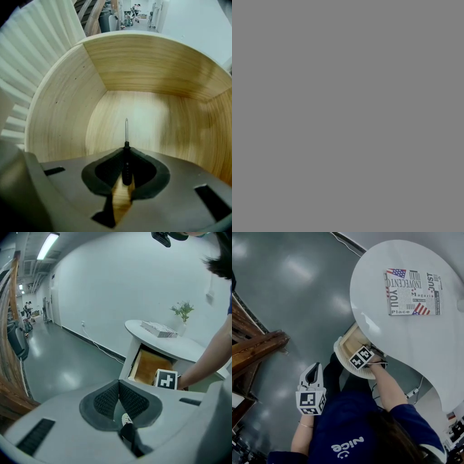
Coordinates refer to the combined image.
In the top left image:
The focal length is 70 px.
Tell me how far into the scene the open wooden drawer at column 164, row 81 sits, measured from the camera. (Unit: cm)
8.8 cm
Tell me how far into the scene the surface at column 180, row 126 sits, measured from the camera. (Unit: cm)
9.5 cm
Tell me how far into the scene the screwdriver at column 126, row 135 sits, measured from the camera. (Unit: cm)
11.6 cm
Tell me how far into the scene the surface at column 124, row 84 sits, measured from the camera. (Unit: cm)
11.8 cm
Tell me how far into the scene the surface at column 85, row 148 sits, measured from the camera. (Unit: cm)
12.5 cm
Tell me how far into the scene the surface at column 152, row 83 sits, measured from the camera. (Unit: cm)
9.9 cm
